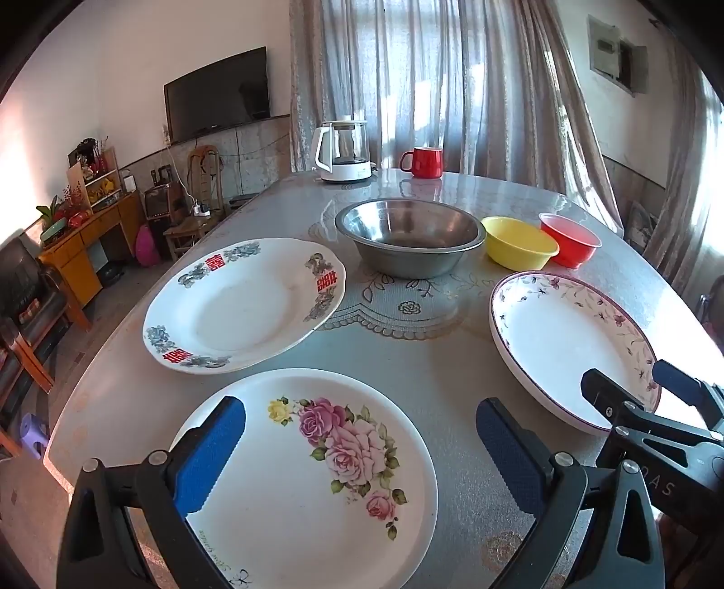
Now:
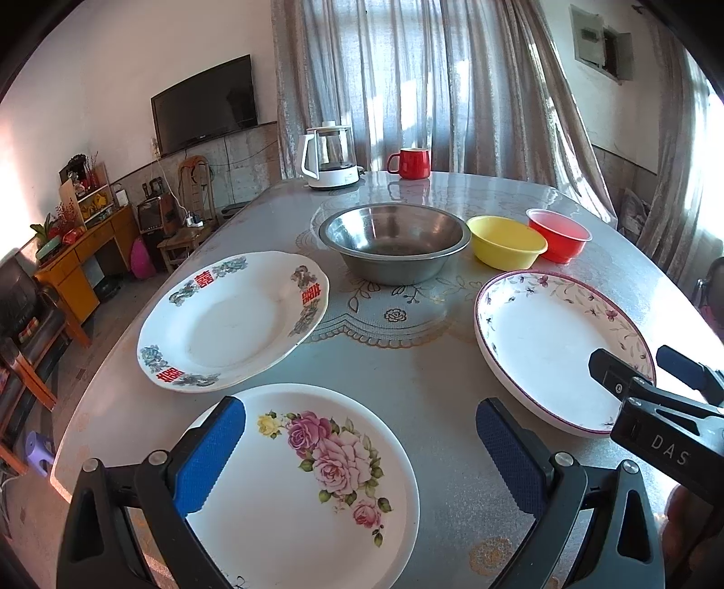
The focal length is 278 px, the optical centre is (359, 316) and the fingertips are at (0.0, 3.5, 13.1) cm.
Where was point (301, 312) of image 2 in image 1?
[316, 298]
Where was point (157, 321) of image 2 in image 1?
[164, 302]
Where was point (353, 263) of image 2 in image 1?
[368, 254]
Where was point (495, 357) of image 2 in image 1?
[510, 352]
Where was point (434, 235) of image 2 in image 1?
[448, 232]
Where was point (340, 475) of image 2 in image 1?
[354, 464]
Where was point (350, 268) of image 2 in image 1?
[363, 259]
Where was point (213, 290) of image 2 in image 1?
[224, 273]
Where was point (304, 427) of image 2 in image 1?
[317, 414]
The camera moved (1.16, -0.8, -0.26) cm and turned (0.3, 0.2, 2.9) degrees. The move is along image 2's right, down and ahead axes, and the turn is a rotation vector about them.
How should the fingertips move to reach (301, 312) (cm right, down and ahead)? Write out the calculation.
Match in image 1: (316, 298)
Lens distortion: too large to triangulate
Depth ~ 23.6 cm
Right of the camera = (x - centre x) * depth / focal length = (301 - 359) * 23.6 / 278 = -4.9 cm
Down from the camera = (y - centre y) * depth / focal length = (312 - 316) * 23.6 / 278 = -0.3 cm
From the fingertips = (right, down, depth) - fingertips = (-4.9, -0.3, 23.6) - (0.0, 3.5, 13.1) = (-4.9, -3.8, 10.5) cm
Between the fingers? no
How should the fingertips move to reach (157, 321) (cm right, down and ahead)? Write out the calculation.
Match in image 1: (164, 302)
Lens distortion: too large to triangulate
Depth ~ 22.5 cm
Right of the camera ~ -20.2 cm
Down from the camera ~ 0.5 cm
From the fingertips = (right, down, depth) - fingertips = (-20.2, 0.5, 22.5) - (0.0, 3.5, 13.1) = (-20.2, -3.0, 9.4) cm
Between the fingers? no
